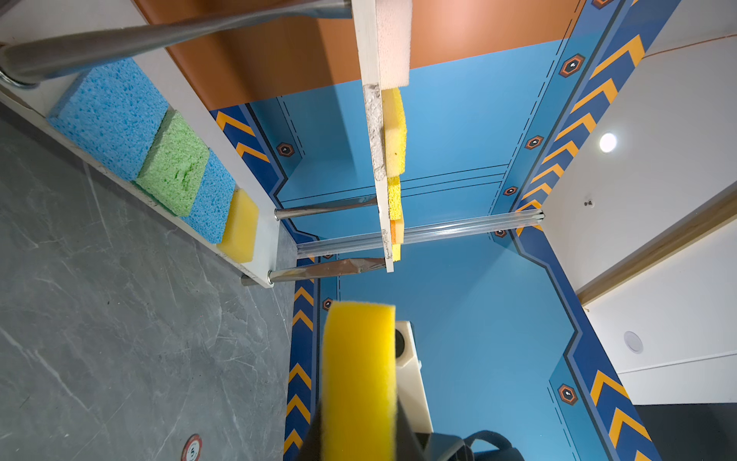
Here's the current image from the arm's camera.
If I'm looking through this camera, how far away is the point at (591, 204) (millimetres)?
roughly 2010 mm

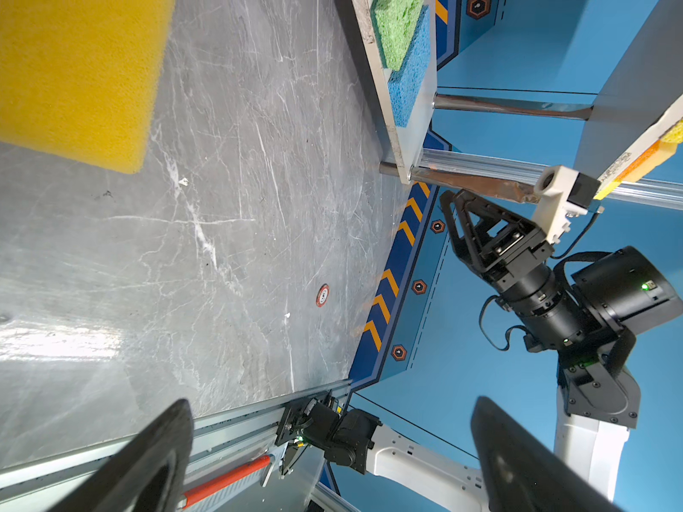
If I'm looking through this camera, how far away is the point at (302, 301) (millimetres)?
roughly 452 mm

